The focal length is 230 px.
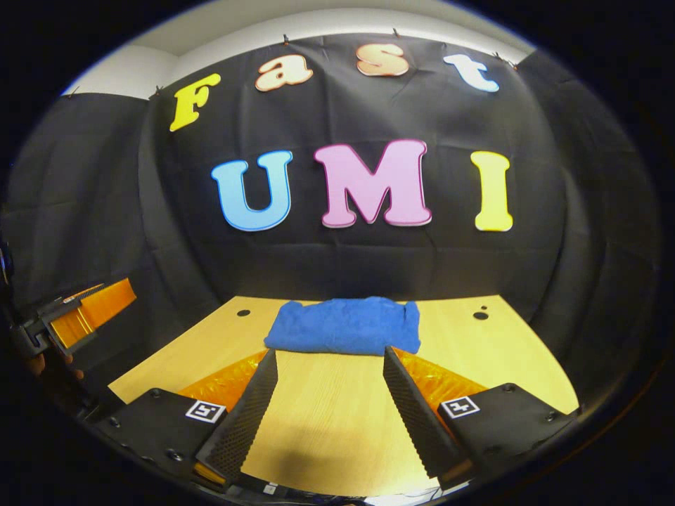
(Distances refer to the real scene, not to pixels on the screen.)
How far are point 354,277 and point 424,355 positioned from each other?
424 mm

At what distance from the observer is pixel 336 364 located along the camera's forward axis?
0.47 m

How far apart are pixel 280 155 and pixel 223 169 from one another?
242 mm

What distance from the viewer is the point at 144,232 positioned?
2.444 feet

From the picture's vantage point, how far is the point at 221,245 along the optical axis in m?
0.88

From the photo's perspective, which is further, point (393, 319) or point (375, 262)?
point (375, 262)

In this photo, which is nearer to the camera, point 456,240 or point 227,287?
point 456,240

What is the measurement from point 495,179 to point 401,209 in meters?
0.35

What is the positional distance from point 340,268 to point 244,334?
42.4cm

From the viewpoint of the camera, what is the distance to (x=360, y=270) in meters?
0.80

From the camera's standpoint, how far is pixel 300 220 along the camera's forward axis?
769mm

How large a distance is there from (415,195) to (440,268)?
0.984ft

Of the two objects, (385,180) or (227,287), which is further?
(227,287)

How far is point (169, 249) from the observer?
2.798 ft

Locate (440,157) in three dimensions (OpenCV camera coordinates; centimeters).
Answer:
(32.1, -33.6, 58.7)

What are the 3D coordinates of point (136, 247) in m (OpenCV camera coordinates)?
(-0.907, -0.040, 0.719)

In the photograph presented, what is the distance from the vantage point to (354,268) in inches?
31.61

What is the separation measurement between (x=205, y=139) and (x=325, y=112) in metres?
0.51

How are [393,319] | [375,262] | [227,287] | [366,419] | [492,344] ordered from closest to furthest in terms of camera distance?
[366,419], [492,344], [393,319], [375,262], [227,287]

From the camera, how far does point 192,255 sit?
0.94m

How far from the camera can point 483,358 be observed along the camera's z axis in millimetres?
401

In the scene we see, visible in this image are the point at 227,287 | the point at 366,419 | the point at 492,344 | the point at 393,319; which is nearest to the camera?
the point at 366,419

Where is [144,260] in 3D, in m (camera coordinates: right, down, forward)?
(-0.890, 0.031, 0.760)
